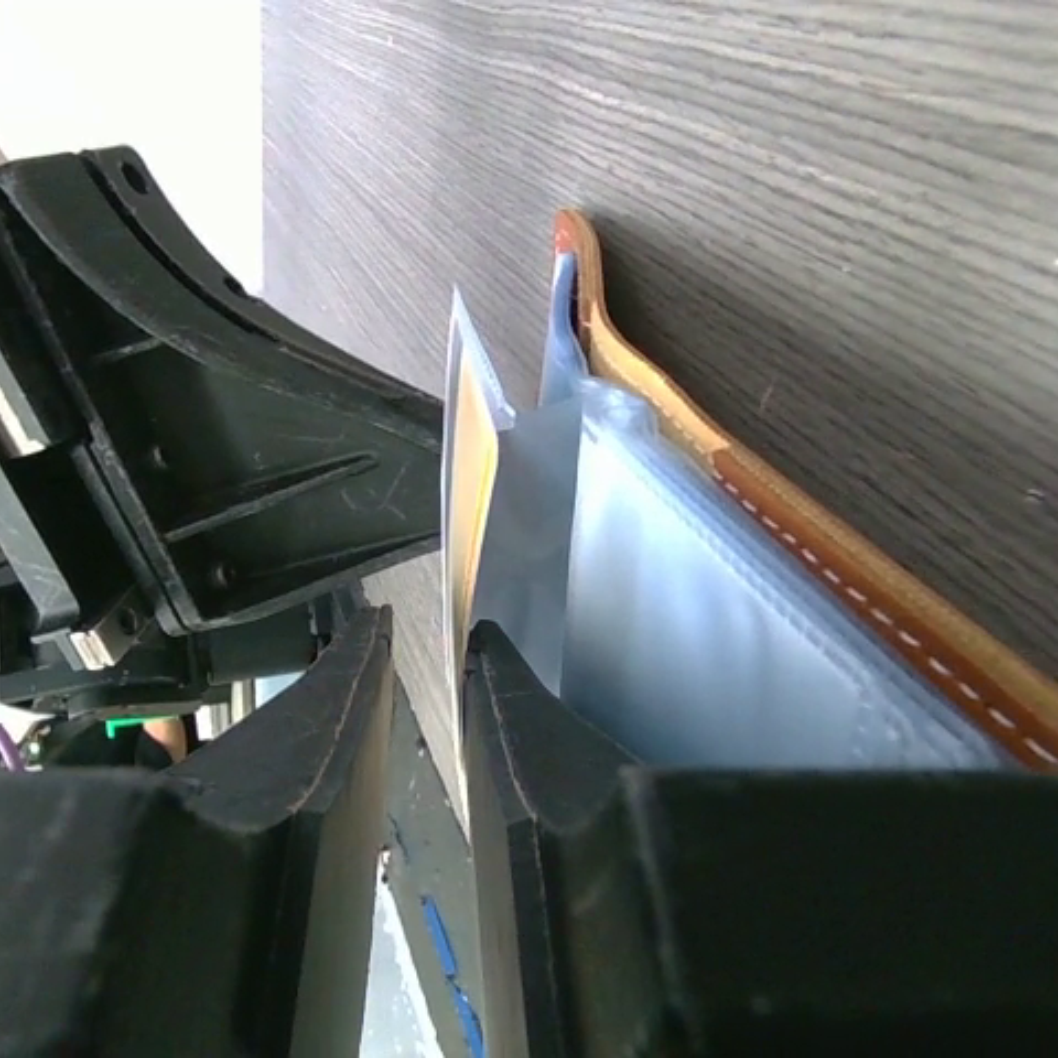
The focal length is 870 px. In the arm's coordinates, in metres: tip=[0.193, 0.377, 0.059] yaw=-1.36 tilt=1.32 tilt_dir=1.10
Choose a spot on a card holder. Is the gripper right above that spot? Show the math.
Card holder: at (1050, 732)
Where the gripper would land: (646, 609)
Error right in the image ~ 0.082 m
Error up in the image ~ 0.013 m, after correcting for the viewing angle (in raw pixels, the point is below the landing spot)
Image right, in the arm's axes = (cos(yaw), sin(yaw)) = (cos(-1.36), sin(-1.36)) = (0.209, -0.978)
Image up, in the arm's axes = (-sin(yaw), cos(yaw)) = (0.978, 0.209)
Move = error right * image right + error up * image up = 0.082 * (0.209, -0.978) + 0.013 * (0.978, 0.209) = (0.030, -0.077) m
Target = tip + move = (0.193, 0.377) + (0.030, -0.077) = (0.223, 0.300) m
Distance to move = sqrt(0.030**2 + (-0.077)**2) = 0.083 m
Lined up (within 0.02 m)? 0.083 >= 0.02, so no
